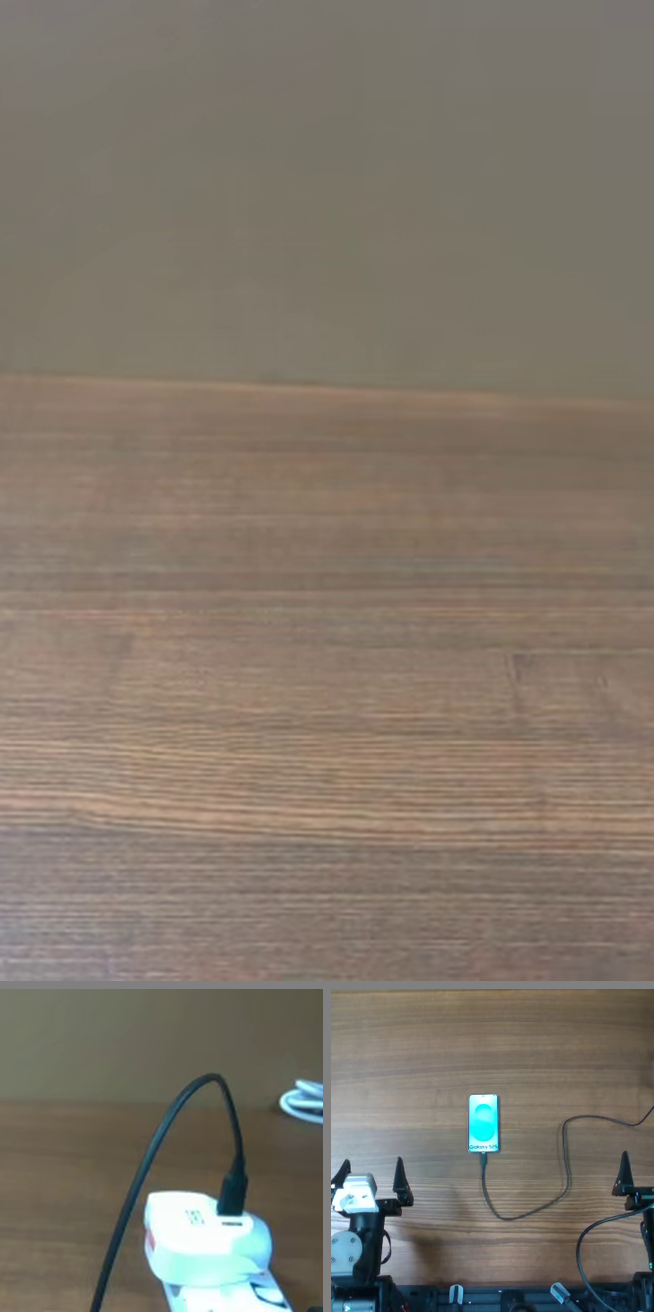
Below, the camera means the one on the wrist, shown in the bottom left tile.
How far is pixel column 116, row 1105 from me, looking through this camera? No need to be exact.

65 centimeters

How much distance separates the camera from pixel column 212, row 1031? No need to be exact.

65 centimeters

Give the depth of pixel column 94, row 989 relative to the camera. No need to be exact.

59 centimeters

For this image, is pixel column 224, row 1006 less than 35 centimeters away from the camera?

No

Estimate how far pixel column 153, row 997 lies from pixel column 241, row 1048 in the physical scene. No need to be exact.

11 centimeters

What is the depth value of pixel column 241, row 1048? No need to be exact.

66 centimeters

